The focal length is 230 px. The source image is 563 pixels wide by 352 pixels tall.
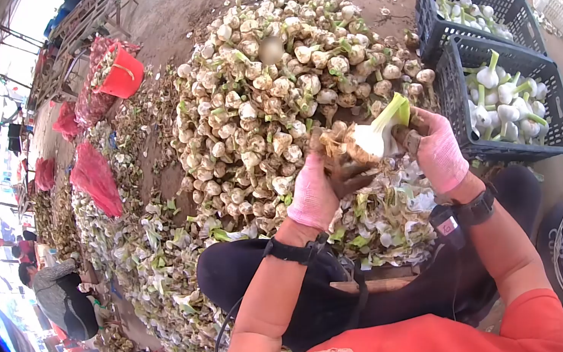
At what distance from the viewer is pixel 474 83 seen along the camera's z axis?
17.43 inches

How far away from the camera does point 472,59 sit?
0.433 meters

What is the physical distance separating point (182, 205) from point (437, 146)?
88.8 cm

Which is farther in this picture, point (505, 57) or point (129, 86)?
point (129, 86)

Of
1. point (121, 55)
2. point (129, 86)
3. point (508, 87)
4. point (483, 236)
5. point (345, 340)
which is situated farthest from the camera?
point (129, 86)

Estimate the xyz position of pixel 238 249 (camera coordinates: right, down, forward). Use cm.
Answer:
(-6.9, 11.6, 35.3)

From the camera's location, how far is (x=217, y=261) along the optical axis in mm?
339

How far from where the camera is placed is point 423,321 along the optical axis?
236 millimetres

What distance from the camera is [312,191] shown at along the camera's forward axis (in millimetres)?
279

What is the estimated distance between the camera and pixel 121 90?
97.4 cm

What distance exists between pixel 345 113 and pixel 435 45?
365 mm

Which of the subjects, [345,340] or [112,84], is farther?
[112,84]

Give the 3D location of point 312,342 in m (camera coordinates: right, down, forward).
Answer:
(0.045, 0.309, 0.347)

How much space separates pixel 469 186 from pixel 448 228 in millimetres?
63

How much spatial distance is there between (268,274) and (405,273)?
1.714 feet

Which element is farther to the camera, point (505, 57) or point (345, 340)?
point (505, 57)

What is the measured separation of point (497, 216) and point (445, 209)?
3.16 inches

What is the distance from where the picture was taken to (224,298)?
32.1cm

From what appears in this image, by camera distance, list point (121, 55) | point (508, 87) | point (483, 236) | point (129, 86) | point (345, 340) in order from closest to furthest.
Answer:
point (483, 236) → point (345, 340) → point (508, 87) → point (121, 55) → point (129, 86)

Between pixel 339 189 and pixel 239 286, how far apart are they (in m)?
0.212

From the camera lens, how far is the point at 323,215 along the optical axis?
0.963 ft

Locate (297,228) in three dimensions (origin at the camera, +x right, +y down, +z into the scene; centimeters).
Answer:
(2.0, 6.7, 29.3)

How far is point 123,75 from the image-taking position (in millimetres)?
924
